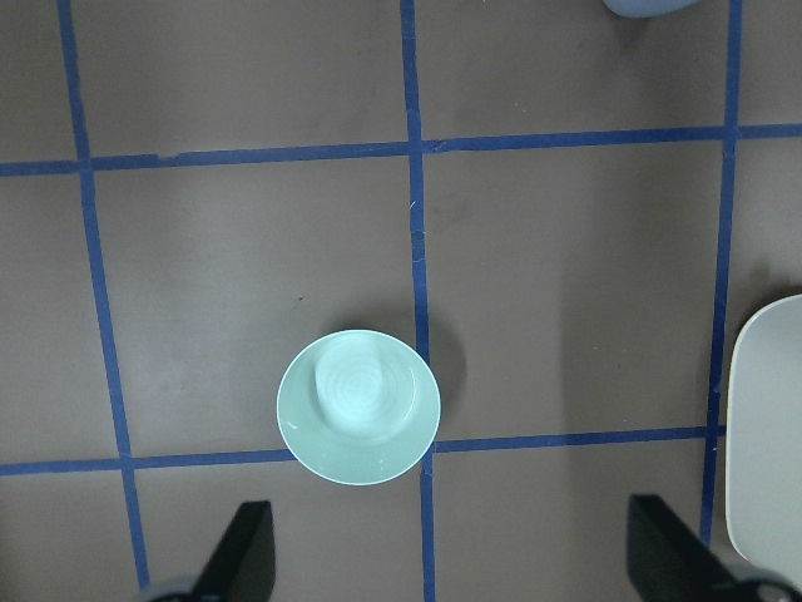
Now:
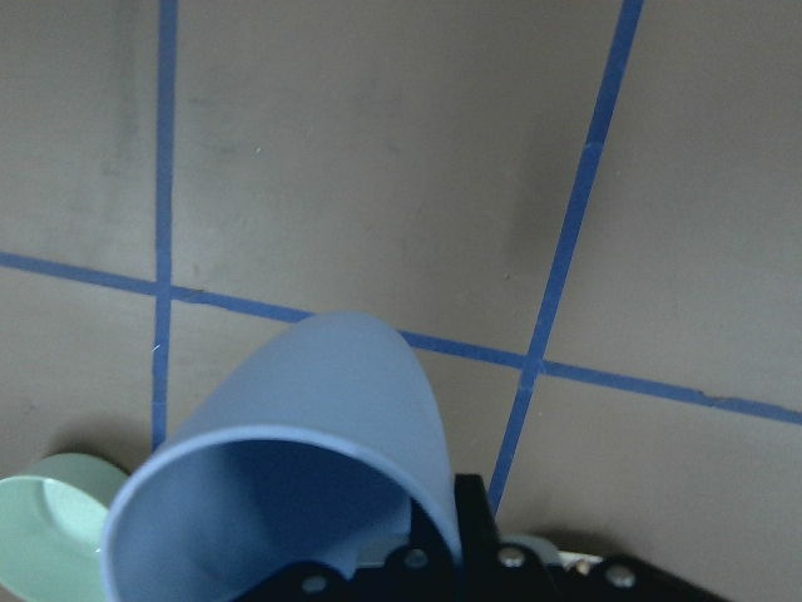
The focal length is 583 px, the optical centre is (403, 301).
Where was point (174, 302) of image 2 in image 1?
[426, 156]
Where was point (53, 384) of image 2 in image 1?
[320, 268]
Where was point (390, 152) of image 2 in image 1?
out of view
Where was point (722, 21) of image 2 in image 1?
out of view
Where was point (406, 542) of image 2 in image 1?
on the gripper
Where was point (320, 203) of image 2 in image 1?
[538, 34]
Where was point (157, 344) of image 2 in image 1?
[413, 201]
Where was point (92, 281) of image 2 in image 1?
[351, 156]
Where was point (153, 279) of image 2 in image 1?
[405, 139]
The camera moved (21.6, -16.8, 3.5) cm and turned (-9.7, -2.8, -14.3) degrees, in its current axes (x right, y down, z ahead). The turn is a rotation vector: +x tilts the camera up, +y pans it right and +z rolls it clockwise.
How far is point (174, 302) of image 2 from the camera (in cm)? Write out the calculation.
In image 1: (426, 156)
Lens distortion: small
Corrected for the turn = (426, 156) rotated by (9.7, 2.8, 14.3) degrees = (507, 60)
Parallax in x = 507 − 174 = 333 px
Pixels from centre = 507 − 403 = 104 px
Depth = (focal length × move right − pixels from centre × move ahead) ÷ parallax = (583 × 21.6 − 104 × 3.5) ÷ 333 = (12592.8 − 364) ÷ 333 = 12228.8 ÷ 333 = 36.7 cm
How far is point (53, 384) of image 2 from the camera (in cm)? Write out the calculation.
In image 1: (320, 268)
Lens distortion: small
Corrected for the turn = (320, 268) rotated by (9.7, 2.8, 14.3) degrees = (370, 152)
Parallax in x = 370 − 53 = 317 px
Pixels from centre = 370 − 403 = -33 px
Depth = (focal length × move right − pixels from centre × move ahead) ÷ parallax = (583 × 21.6 − (-33) × 3.5) ÷ 317 = (12592.8 − (-115.5)) ÷ 317 = 12708.3 ÷ 317 = 40.1 cm
